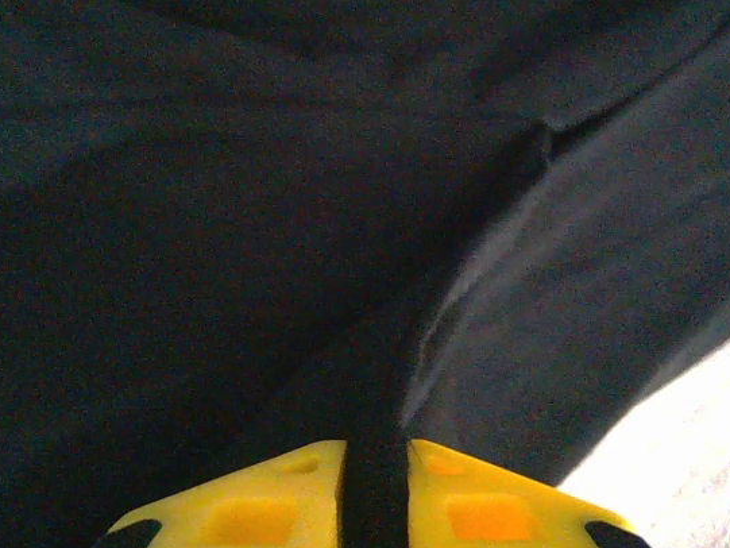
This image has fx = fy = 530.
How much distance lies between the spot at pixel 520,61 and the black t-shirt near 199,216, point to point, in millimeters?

About 91 mm

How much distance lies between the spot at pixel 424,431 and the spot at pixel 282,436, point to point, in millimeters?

About 46 mm

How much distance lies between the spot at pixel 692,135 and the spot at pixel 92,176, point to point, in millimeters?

About 178 mm

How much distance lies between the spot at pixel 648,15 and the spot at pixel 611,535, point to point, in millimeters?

About 145 mm

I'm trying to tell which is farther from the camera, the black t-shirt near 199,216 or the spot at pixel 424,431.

The spot at pixel 424,431

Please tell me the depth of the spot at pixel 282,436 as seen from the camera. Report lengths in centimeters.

About 12.8 cm

